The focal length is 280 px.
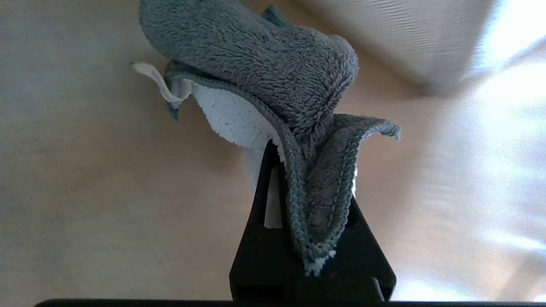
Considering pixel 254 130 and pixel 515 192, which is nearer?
pixel 254 130

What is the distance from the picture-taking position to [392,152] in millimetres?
344

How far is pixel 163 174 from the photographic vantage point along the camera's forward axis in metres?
0.22

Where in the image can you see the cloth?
(264, 76)

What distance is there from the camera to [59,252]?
0.19 m

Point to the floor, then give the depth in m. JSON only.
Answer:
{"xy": [85, 170], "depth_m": 0.195}

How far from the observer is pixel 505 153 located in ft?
1.60

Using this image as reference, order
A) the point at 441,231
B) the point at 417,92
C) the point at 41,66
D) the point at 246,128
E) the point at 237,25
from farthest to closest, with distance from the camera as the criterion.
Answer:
the point at 441,231 > the point at 417,92 > the point at 41,66 > the point at 246,128 > the point at 237,25

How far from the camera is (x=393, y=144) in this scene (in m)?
0.34

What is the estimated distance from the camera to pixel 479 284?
1.723ft

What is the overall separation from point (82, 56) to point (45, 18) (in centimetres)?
2.7

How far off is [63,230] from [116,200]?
0.04m

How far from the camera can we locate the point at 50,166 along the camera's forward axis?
18.5 cm

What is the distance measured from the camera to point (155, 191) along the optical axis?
21.9 centimetres

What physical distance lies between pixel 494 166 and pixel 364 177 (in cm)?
32.3

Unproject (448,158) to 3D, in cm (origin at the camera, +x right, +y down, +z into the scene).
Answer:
(25.9, 0.1, 40.9)

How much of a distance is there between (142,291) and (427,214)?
382 mm

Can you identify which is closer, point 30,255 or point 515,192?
point 30,255

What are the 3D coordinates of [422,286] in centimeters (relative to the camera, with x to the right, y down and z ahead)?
(23.2, 20.1, 42.8)
